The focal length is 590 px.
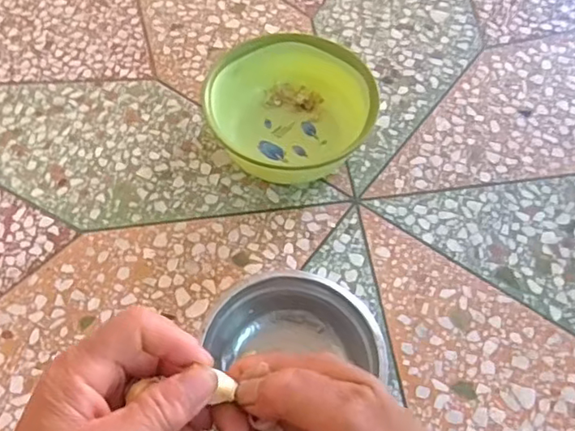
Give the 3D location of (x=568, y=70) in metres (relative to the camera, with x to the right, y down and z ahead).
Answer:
(0.491, -0.253, 1.055)

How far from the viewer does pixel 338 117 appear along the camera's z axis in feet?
3.231

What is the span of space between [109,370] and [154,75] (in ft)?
2.799

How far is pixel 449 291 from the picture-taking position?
2.762 ft

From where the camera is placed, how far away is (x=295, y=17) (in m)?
1.120

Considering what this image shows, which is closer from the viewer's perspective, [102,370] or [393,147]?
[102,370]

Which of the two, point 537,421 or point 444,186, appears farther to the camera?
point 444,186

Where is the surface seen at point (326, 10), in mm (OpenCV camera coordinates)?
(74, -392, 1129)

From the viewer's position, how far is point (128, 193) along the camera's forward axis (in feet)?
2.971

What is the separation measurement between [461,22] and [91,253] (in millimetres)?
787

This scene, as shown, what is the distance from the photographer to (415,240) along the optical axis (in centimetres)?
88.6

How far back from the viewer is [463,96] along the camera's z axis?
1025 millimetres

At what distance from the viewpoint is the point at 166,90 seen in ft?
3.336

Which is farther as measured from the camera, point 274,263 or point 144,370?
point 274,263

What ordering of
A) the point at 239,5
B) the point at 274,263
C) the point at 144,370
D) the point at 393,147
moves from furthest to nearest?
the point at 239,5, the point at 393,147, the point at 274,263, the point at 144,370

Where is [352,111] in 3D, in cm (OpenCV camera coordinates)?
(10.8, -17.3, 98.4)

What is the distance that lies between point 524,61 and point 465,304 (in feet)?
1.609

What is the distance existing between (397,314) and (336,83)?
1.333 ft

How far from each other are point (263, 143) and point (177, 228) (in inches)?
8.02

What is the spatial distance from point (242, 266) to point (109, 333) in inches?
23.35

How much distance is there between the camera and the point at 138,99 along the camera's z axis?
39.50 inches

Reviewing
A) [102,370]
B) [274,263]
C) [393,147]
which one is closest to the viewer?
[102,370]

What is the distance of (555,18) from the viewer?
1121 mm
